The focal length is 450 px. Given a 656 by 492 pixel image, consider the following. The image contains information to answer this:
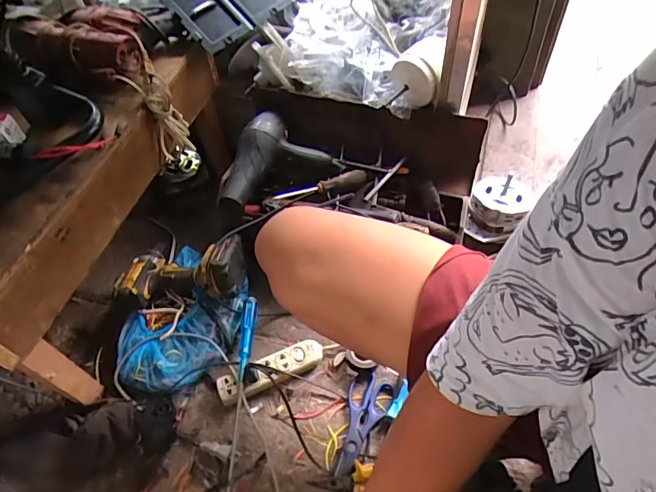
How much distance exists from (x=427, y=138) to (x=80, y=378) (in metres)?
0.713

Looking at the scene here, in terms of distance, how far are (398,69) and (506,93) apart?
17.10 inches

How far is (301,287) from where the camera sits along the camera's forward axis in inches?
20.79

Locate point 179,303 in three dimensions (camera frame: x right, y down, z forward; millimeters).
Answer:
(-267, 104, 806)

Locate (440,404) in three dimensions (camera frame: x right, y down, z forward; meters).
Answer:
(0.086, 0.122, 0.343)

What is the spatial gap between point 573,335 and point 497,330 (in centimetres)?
5.5

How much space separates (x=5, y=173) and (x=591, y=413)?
699 millimetres

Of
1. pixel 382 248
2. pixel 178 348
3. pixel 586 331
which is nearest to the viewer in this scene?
pixel 586 331

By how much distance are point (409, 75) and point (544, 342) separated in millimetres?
683

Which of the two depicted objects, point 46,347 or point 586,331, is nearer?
point 586,331

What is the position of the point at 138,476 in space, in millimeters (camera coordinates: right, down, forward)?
(-290, 353, 685)

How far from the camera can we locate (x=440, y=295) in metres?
0.474

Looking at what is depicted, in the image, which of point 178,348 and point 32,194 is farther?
point 178,348

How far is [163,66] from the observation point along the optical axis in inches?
30.65

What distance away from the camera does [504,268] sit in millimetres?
295

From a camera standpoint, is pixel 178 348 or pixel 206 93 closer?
pixel 178 348

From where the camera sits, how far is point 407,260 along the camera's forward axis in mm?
504

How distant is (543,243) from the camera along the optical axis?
0.250 m

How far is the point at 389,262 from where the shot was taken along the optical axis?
0.502m

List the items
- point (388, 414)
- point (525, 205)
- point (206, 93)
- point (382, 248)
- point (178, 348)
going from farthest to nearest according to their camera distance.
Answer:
point (525, 205), point (206, 93), point (178, 348), point (388, 414), point (382, 248)

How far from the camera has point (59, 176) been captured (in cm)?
61.4

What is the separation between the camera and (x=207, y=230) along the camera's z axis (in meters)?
1.023

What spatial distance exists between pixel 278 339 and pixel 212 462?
222 millimetres
